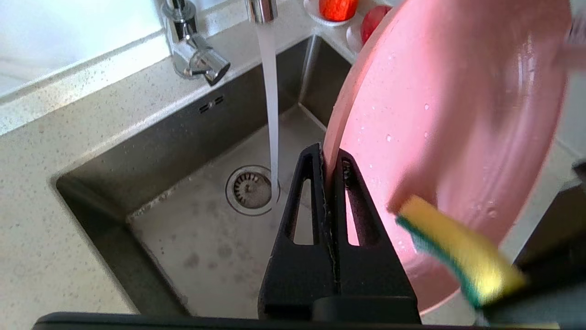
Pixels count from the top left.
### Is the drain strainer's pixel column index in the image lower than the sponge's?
yes

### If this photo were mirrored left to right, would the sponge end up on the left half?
yes

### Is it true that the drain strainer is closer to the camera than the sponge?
no

